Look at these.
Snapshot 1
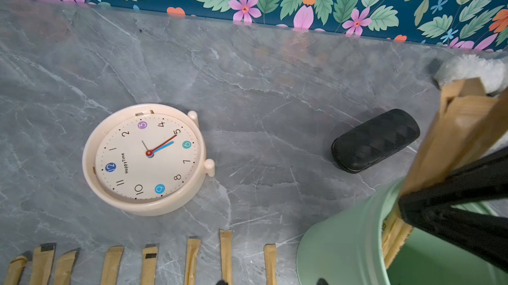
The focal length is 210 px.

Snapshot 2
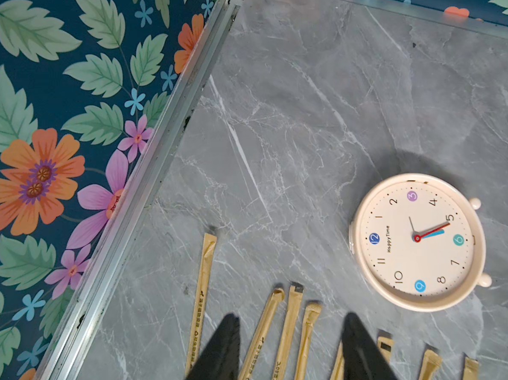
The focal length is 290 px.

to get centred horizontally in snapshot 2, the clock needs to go left.
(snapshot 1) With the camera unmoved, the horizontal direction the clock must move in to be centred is right.
